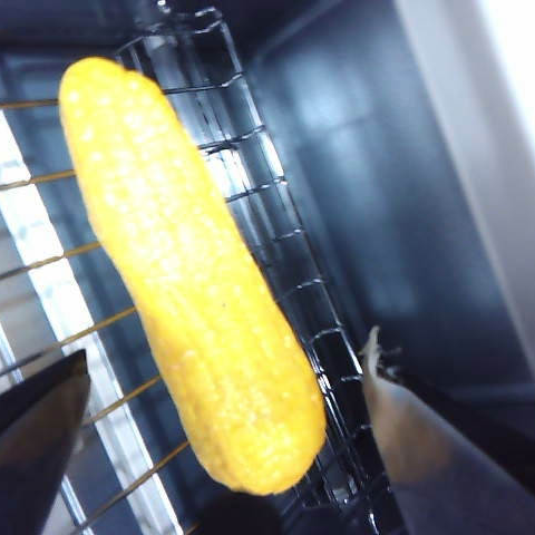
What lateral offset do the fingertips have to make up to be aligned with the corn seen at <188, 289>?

1.1 cm to the left.

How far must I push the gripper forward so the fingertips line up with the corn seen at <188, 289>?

1.0 cm.

